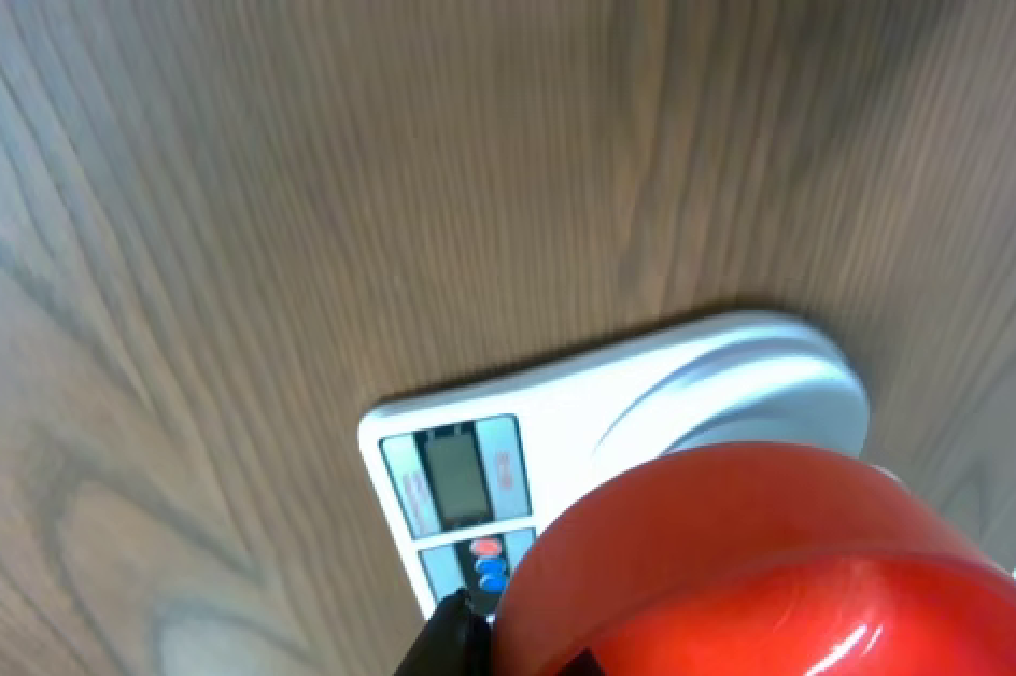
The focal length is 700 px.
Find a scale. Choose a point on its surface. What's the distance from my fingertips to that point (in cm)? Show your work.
Where the fingertips would meet: pixel (495, 636), depth ~ 9.5 cm
Scale: pixel (489, 451), depth ~ 28.2 cm
Forward = object depth - fingertip depth = 28.2 - 9.5 = 18.7 cm
Right of the fingertips ~ -0.4 cm
Down from the fingertips ~ -0.9 cm
Total distance = sqrt(forward**2 + right**2 + down**2) = sqrt(18.7**2 + (-0.4)**2 + (-0.9)**2) = 18.7 cm
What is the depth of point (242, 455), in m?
0.273
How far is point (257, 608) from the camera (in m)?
0.333
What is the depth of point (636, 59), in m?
0.220
